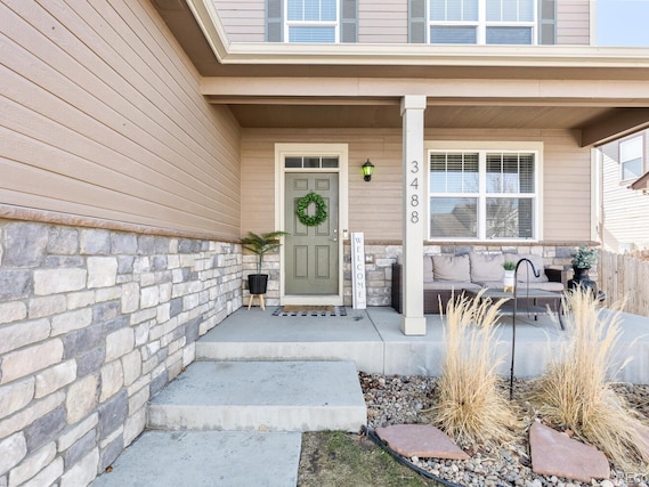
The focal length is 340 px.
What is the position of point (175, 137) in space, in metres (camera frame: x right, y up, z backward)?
(-1.23, 0.87, -2.80)

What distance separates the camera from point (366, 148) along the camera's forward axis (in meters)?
4.99

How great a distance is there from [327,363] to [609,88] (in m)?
3.98

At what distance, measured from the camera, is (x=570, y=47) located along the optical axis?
317 cm

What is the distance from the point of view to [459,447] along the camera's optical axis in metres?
1.98

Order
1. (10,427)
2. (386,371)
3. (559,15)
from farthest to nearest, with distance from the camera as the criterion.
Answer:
1. (559,15)
2. (386,371)
3. (10,427)

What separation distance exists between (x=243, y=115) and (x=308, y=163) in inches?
44.5

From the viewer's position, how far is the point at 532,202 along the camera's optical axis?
5.10m

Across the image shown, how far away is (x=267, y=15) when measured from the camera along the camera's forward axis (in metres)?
4.58

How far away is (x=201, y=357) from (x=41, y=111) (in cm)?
219

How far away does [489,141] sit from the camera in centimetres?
500

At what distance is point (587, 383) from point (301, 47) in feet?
11.2

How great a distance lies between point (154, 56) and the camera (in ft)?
8.13

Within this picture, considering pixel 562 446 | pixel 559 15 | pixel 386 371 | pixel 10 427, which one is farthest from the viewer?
pixel 559 15

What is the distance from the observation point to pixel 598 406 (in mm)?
2140

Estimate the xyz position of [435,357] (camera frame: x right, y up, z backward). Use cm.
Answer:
(98, -101, -303)

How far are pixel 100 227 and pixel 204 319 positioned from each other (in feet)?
5.62

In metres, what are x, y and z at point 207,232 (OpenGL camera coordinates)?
(-1.22, 0.12, -3.54)

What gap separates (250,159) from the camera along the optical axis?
497 centimetres

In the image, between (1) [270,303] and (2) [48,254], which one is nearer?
(2) [48,254]

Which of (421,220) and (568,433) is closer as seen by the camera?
(568,433)

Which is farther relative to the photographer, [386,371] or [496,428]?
[386,371]

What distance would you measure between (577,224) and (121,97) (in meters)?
5.83
